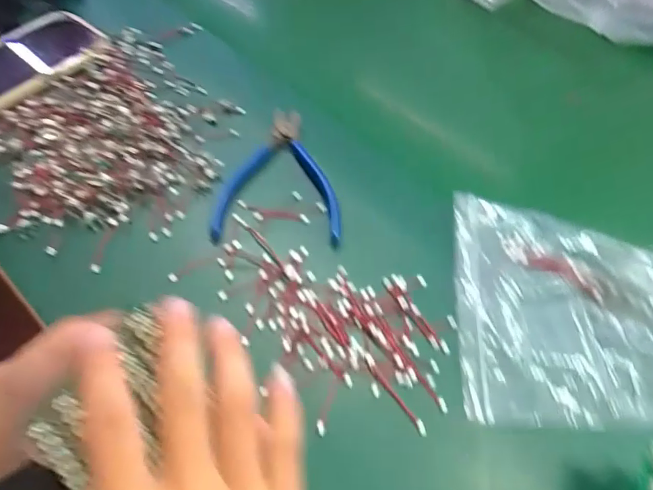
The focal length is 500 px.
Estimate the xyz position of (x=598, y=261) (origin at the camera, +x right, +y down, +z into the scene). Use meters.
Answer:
(0.199, 0.012, 0.373)

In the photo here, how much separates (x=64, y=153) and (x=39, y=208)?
5.9 cm

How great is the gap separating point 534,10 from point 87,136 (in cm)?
51.7

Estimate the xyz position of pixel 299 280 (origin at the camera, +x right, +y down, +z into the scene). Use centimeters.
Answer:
(-2.0, 2.6, 38.1)

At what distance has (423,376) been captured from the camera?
1.147 feet

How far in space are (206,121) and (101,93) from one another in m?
0.104

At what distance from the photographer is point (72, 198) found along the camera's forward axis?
400 millimetres

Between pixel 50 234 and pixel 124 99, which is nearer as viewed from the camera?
pixel 50 234

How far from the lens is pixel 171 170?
1.400ft

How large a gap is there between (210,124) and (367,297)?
223 mm

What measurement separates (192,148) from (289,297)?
0.549ft

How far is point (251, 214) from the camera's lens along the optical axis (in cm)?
40.9

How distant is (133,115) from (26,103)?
0.324 feet

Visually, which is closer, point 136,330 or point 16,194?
point 136,330

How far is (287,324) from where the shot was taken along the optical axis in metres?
0.363

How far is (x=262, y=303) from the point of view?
14.61 inches

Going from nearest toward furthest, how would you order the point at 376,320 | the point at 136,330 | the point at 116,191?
the point at 136,330
the point at 376,320
the point at 116,191

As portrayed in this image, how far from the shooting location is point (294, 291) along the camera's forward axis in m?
0.377

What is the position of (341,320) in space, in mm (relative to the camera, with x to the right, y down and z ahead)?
(11, 54, 367)

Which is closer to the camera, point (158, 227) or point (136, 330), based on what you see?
point (136, 330)

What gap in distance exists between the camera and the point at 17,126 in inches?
17.25

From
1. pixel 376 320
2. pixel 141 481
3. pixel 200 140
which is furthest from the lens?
pixel 200 140

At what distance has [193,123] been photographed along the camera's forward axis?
46.4cm
